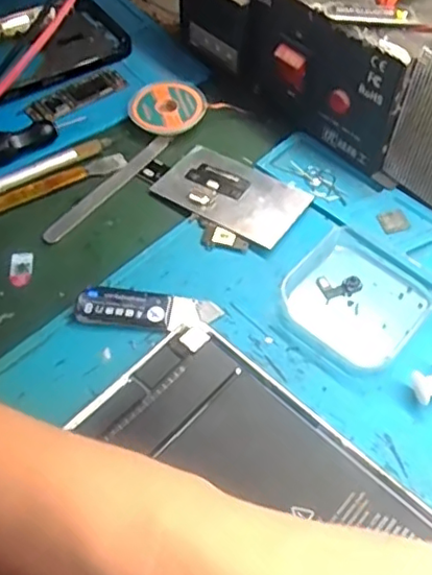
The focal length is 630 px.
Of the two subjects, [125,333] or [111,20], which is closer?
[125,333]

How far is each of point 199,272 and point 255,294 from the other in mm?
30

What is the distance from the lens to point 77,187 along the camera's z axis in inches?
13.71

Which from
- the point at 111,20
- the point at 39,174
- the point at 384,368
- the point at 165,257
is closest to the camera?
the point at 384,368

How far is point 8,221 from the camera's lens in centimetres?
34.0

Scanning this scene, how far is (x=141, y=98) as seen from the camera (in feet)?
1.229

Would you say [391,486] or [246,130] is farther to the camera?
[246,130]

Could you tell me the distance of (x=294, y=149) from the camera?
361mm

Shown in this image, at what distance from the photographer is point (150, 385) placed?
0.279 m

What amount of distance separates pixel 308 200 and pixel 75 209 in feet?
0.411

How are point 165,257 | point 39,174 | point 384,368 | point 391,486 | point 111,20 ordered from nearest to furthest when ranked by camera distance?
point 391,486 → point 384,368 → point 165,257 → point 39,174 → point 111,20

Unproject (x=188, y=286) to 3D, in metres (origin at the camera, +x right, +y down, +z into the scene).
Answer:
(-0.013, -0.001, 0.312)

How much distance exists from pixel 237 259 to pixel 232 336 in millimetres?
45

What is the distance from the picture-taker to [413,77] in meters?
0.292

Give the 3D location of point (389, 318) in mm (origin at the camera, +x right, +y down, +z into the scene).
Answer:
(84, 15, 301)

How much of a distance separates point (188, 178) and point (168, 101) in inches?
2.33

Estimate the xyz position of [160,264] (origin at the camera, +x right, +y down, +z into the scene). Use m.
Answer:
(-0.028, -0.012, 0.320)

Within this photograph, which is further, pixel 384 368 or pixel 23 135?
pixel 23 135

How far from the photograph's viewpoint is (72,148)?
0.362 metres

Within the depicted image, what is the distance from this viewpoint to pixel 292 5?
0.313 meters

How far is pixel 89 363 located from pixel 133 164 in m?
0.126

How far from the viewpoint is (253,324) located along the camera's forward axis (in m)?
0.302

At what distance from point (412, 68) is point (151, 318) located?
0.171 metres
